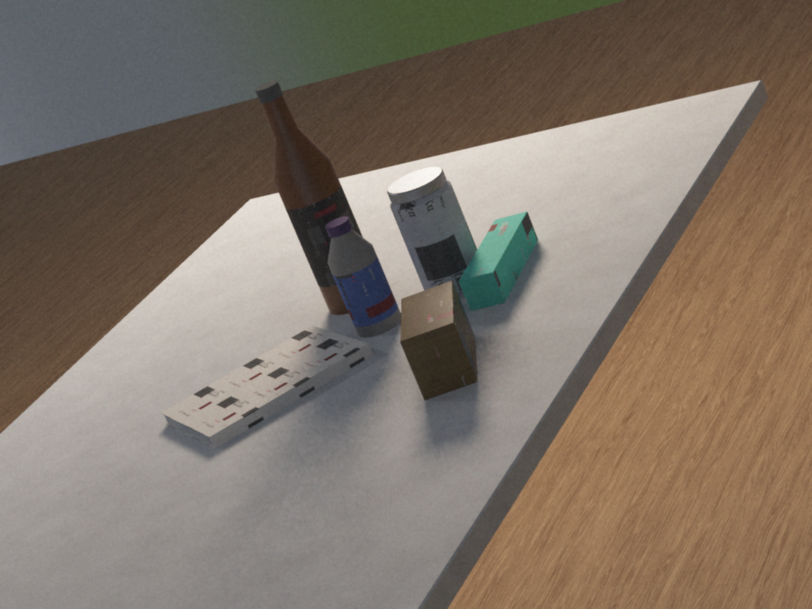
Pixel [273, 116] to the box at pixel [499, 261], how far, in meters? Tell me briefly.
Around 0.34 metres.
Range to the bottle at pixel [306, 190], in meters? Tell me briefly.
Around 2.44 metres.
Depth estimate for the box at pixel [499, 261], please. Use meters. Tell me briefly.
2.34 metres.
